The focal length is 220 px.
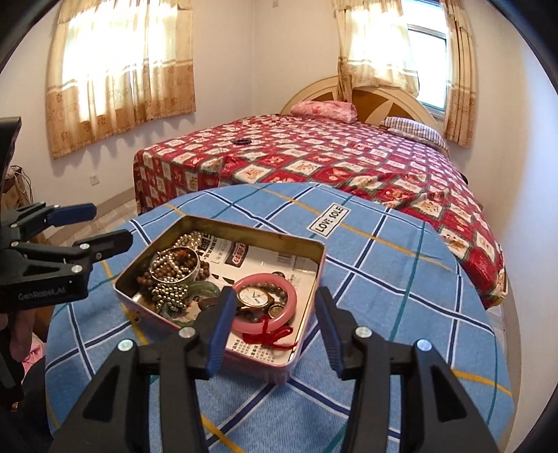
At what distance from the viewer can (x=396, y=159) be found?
0.77 m

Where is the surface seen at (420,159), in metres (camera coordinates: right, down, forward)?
(0.753, -0.397, 0.840)

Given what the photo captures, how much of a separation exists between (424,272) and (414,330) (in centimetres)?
9.8

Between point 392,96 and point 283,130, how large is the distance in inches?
56.43

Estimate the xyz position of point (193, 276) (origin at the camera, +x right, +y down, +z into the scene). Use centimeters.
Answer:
(-9.1, 4.5, 23.3)

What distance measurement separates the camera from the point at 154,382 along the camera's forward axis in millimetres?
143

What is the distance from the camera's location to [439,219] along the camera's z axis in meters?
0.36

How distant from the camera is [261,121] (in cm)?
147.1

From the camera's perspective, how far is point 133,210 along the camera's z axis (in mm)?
1563

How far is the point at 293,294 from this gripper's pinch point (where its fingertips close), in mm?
87

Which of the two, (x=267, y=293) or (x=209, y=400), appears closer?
(x=209, y=400)

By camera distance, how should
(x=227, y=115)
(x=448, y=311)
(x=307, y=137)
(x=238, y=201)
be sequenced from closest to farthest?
(x=448, y=311) < (x=238, y=201) < (x=307, y=137) < (x=227, y=115)

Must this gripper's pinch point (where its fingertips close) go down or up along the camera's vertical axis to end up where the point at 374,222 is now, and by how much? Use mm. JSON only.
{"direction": "up", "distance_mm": 62}

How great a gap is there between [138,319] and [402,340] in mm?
287

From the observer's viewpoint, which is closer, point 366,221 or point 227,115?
point 366,221

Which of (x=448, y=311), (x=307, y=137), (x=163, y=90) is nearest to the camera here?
(x=448, y=311)

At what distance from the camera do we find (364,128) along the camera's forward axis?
150.5cm

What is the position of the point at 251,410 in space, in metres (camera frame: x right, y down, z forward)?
(-0.017, 0.143, 0.134)

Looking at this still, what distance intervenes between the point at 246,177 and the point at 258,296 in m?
0.40

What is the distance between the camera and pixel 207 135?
3.441 ft

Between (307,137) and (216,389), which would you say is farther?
(307,137)

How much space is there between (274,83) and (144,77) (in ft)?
5.18

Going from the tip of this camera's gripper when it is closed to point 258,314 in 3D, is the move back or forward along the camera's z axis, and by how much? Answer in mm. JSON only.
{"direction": "forward", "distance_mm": 72}

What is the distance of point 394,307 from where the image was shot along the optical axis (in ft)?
0.67

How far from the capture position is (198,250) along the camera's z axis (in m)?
0.29

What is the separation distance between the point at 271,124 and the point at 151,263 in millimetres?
1372

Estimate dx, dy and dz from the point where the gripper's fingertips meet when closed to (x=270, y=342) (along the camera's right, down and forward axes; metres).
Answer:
(-0.003, 0.059, 0.051)
